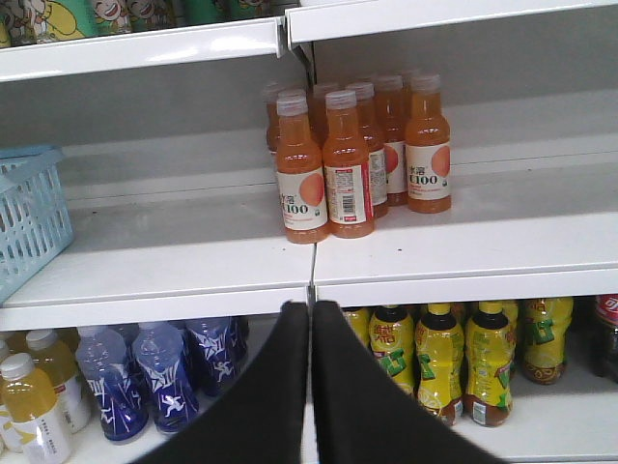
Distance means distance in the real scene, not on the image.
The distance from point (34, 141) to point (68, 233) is 252 mm.
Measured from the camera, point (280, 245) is 676 mm away.
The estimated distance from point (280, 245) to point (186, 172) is 308 mm.
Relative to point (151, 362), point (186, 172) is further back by 179 mm.
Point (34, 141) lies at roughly 894 mm from the camera.
